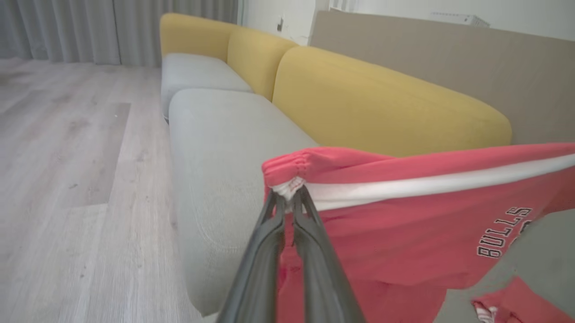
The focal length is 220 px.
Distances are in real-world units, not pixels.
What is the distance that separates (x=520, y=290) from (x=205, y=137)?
936 mm

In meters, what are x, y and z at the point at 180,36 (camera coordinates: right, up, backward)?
(-1.052, 1.333, -2.115)

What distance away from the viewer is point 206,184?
59.3 cm

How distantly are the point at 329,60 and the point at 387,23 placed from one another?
0.338m

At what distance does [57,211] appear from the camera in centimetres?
81.0

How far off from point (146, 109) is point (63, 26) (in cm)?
182.7

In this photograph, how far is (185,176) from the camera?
64.4 centimetres

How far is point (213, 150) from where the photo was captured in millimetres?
717

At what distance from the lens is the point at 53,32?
2.249 metres

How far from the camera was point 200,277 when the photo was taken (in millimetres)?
468

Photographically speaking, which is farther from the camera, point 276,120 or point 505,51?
point 276,120

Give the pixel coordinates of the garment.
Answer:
(404, 224)

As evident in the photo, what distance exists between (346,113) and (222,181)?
557 mm

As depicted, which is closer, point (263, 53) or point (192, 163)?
point (192, 163)

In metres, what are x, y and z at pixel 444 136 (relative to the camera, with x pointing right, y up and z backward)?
(0.419, 0.094, -0.577)

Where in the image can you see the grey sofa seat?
[215, 147]

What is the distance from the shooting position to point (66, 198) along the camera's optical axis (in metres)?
0.873

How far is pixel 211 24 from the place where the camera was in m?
2.163
